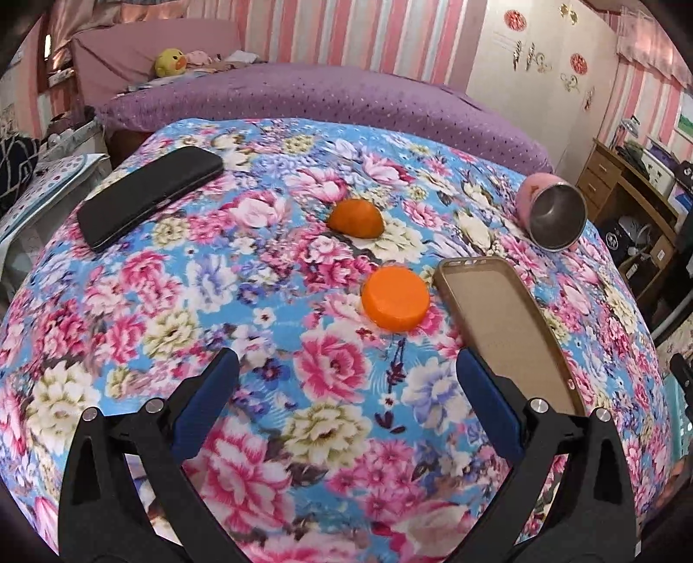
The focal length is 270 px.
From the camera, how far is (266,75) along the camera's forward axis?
921 millimetres

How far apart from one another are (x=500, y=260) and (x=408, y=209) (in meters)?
0.092

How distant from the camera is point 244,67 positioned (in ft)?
4.762

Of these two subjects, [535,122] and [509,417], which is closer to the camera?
[509,417]

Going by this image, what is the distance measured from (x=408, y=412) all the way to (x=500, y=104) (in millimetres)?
2487

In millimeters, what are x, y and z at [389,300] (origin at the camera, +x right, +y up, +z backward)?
(24, -13, -146)

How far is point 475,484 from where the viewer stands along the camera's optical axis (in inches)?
3.42

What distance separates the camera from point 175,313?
128mm

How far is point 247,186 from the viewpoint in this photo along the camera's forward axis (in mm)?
216

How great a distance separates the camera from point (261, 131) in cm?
29.4

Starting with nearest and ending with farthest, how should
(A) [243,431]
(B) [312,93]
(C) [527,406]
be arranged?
(C) [527,406] < (A) [243,431] < (B) [312,93]

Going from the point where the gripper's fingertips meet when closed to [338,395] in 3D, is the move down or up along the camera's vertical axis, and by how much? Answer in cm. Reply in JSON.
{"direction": "down", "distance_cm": 2.1}

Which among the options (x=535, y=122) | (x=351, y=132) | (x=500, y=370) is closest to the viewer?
(x=500, y=370)

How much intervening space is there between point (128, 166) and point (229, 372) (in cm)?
30.2

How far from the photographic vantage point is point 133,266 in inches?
5.54

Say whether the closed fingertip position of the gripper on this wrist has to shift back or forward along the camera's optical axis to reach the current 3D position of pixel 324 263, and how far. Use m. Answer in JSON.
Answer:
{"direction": "forward", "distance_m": 0.040}

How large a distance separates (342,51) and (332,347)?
2859 millimetres

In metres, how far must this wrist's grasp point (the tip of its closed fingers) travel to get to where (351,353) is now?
0.005

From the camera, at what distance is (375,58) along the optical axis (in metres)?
1.967

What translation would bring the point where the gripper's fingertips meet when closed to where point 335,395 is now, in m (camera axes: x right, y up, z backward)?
(-0.005, -0.021, 0.015)

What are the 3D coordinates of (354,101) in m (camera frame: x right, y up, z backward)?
(0.029, 0.563, -0.738)

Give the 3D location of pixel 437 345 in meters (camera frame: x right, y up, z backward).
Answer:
(0.051, -0.039, -0.140)

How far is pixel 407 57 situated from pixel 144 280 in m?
2.867

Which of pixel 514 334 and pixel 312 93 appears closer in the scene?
pixel 514 334

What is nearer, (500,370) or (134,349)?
(134,349)

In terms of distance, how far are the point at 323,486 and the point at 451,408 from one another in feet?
0.236

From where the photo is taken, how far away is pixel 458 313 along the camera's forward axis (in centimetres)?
15.0
